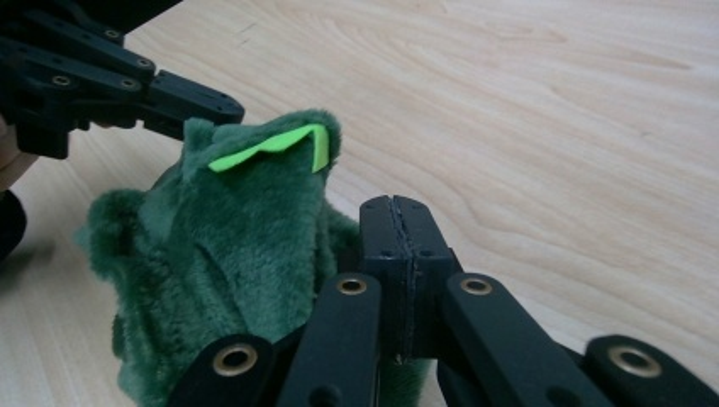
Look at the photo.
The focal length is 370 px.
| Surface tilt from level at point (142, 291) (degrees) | 30 deg |
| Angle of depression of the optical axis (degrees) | 52 deg |
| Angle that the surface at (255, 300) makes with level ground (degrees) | 34 deg |
